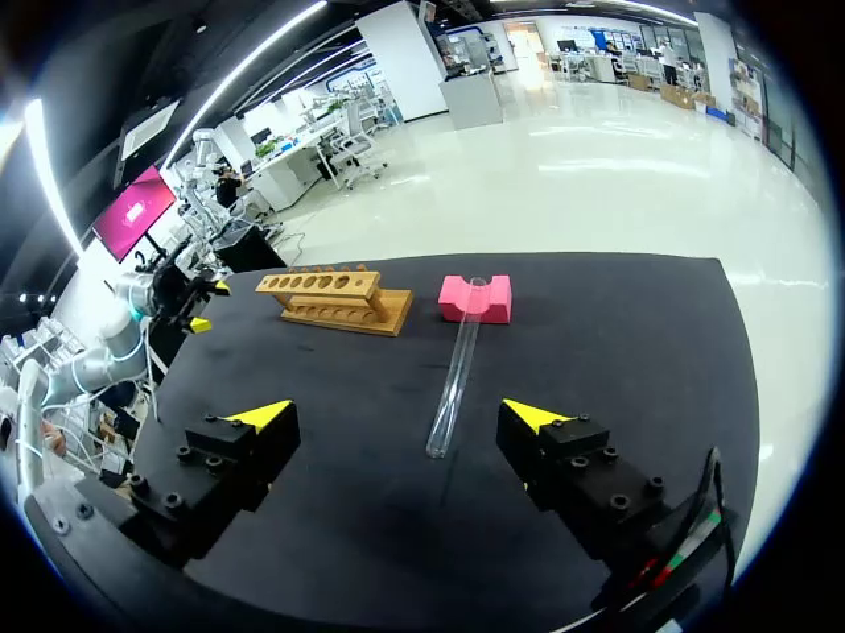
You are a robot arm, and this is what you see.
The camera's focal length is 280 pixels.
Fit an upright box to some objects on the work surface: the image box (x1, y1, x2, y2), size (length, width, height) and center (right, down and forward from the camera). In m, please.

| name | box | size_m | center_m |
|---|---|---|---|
| pink block | [438, 276, 512, 324] | [0.080, 0.041, 0.039] | [0.065, -0.017, 0.324] |

